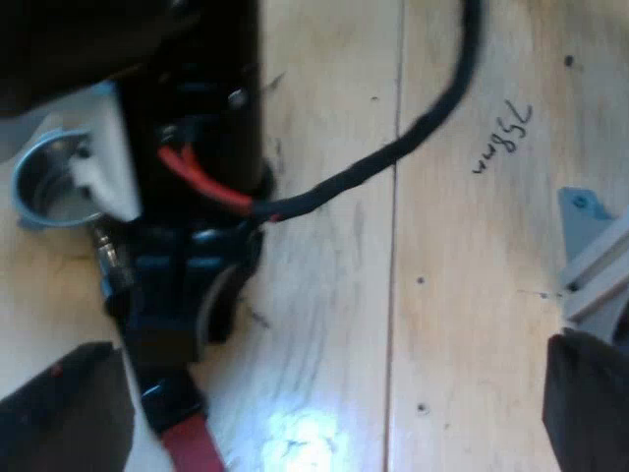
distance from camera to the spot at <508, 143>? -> 37.8 centimeters
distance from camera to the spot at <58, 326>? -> 30.2 centimeters
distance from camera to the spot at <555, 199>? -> 36.2 centimeters
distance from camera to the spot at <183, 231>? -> 21.6 centimeters
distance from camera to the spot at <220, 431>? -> 28.6 centimeters
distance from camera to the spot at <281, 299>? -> 31.9 centimeters
